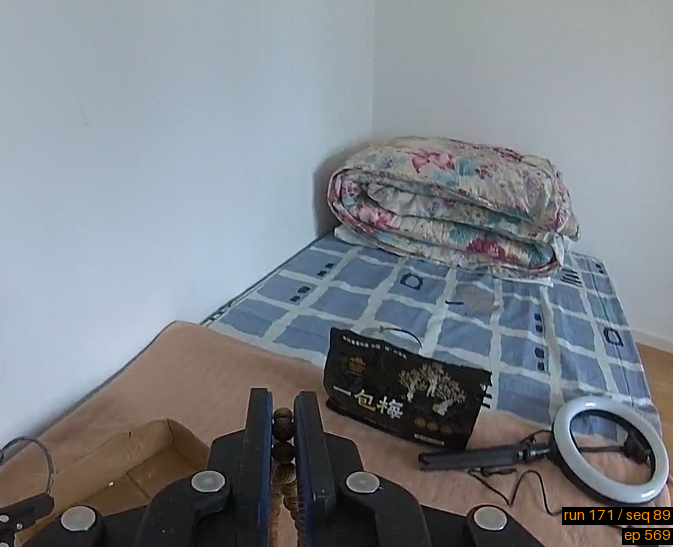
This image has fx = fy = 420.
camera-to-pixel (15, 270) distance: 43.2 cm.
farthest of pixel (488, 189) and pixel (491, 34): Pixel (491, 34).
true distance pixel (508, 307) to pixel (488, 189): 31.4 cm.
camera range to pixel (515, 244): 111.9 cm.
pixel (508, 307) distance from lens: 100.8 cm.
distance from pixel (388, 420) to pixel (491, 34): 139.0 cm.
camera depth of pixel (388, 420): 58.2 cm.
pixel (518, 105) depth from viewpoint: 135.2 cm.
